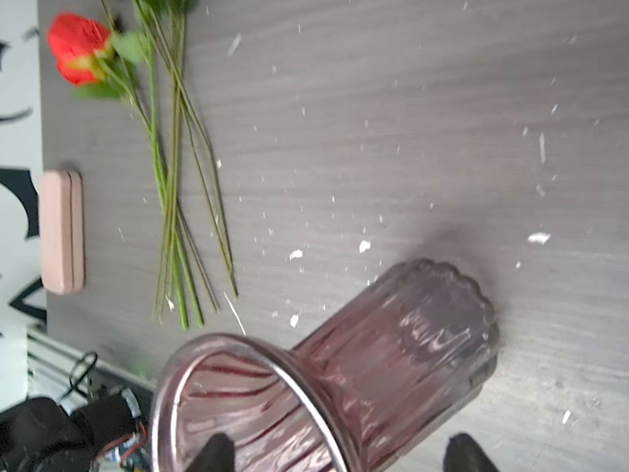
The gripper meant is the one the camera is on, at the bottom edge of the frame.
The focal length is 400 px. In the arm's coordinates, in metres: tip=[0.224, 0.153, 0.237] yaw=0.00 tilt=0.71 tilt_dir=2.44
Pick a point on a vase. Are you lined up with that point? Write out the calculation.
Vase: pixel (321, 410)
Going straight down, the gripper lands at: (528, 293)
Offset right in the picture ≈ -0.027 m
Offset up in the picture ≈ -0.006 m
Picture right, in the arm's axes = (cos(yaw), sin(yaw)) = (cos(0.00), sin(0.00)) = (1.000, 0.000)
Picture up, in the arm's axes = (-sin(yaw), cos(yaw)) = (0.000, 1.000)
Move = offset right × picture right + offset up × picture up = -0.027 × (1.000, 0.000) + (-0.006) × (0.000, 1.000) = (-0.027, -0.006) m
New position = tip + move = (0.224, 0.153) + (-0.027, -0.006) = (0.197, 0.147) m
Length of the move = √((-0.027)² + (-0.006)²) = 0.028 m
Lined up (within 0.02 m)? 0.028 ≥ 0.02, so no
